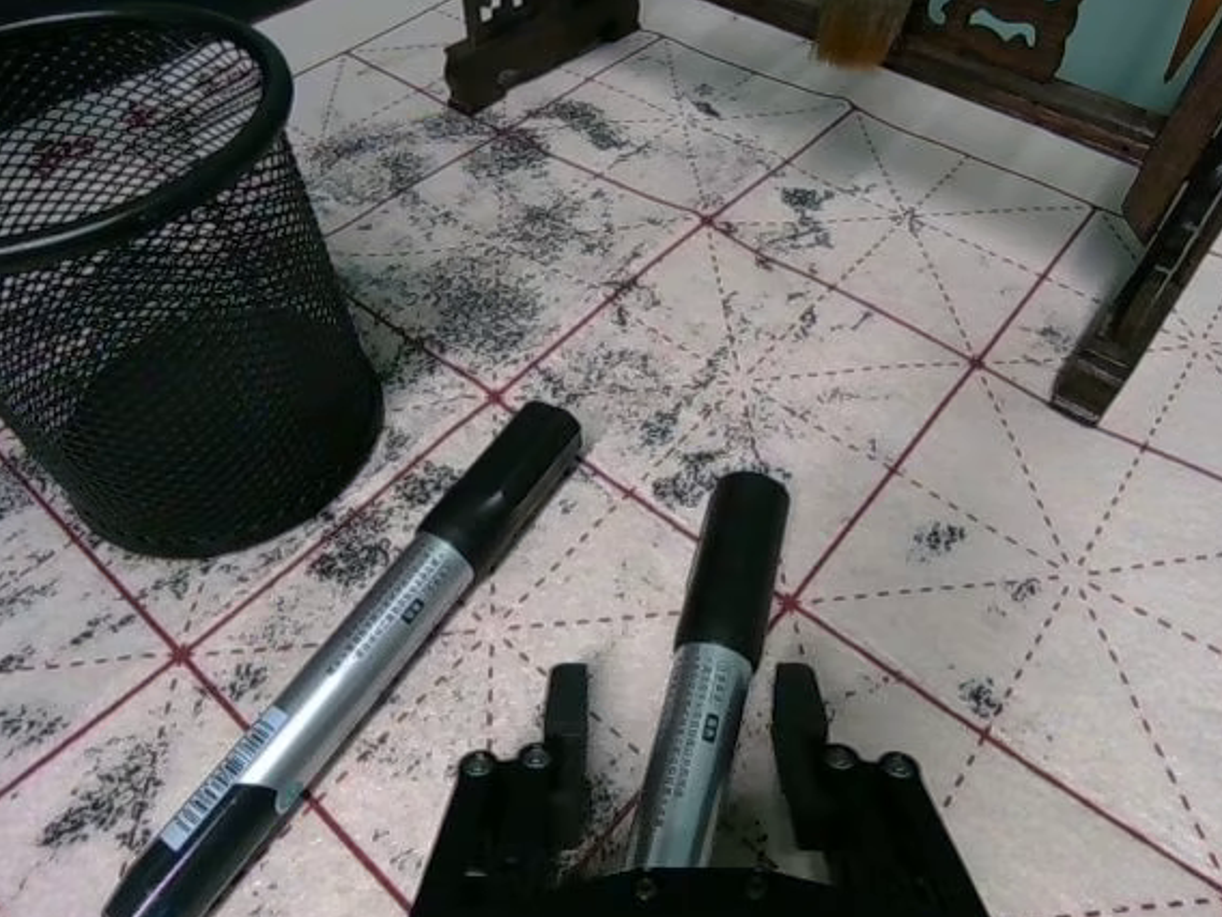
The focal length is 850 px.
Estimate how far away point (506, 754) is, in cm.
18.0
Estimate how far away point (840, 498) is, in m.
0.222
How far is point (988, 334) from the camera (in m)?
0.259
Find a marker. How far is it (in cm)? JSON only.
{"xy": [244, 803], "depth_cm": 16.0}
